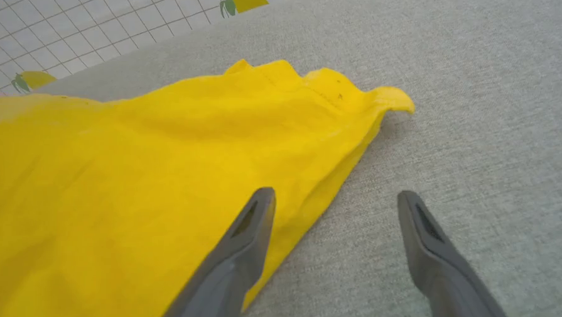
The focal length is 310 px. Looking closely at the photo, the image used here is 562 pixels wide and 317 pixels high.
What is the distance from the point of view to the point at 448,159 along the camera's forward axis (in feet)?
0.367

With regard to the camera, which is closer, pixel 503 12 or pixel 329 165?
pixel 329 165

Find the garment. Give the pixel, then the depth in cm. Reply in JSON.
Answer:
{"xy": [112, 195], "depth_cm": 15.5}

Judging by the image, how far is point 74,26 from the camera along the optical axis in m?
0.789

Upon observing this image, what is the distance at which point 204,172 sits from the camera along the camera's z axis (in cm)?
15.1

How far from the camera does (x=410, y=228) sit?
81mm

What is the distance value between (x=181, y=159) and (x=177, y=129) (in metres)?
0.018

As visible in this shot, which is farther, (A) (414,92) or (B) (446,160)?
(A) (414,92)

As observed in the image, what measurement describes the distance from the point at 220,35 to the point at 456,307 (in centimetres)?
27.2

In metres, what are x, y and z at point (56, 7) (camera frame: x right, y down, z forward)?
(-0.499, -0.336, 0.760)

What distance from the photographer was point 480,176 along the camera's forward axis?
10.3cm

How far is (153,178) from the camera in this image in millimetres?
156

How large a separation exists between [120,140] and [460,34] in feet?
0.638

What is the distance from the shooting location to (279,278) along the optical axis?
10.5 centimetres

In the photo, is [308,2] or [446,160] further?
[308,2]

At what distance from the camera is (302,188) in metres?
0.122

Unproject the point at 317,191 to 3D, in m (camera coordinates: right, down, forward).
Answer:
(0.014, 0.013, 0.120)

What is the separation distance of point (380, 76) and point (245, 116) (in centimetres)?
7.3
